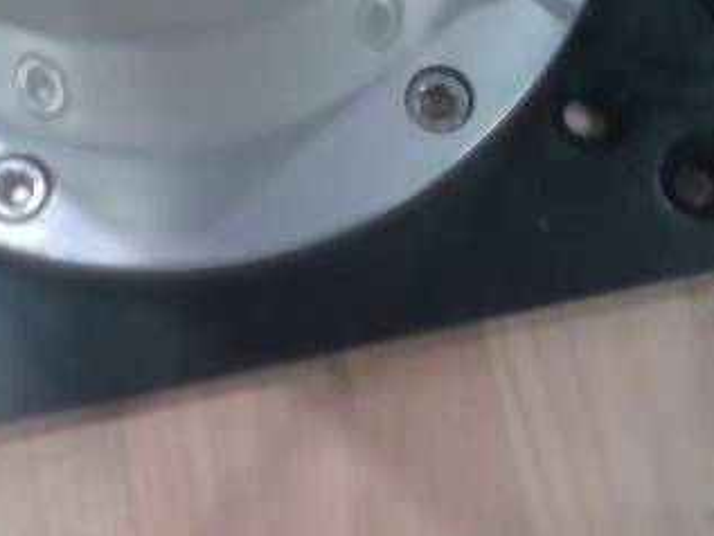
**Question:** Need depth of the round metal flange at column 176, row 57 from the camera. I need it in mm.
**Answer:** Depth: 110 millimeters.

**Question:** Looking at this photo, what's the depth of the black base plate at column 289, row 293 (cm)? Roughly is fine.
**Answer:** It's about 16 centimeters away.

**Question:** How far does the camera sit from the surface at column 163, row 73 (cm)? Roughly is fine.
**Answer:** About 11 centimeters.

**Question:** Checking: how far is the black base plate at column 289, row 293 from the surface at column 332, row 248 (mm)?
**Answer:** The distance is about 8 millimeters.

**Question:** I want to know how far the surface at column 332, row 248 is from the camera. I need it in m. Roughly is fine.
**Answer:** It's 0.17 meters away.

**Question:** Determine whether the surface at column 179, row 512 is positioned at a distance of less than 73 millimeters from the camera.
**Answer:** No

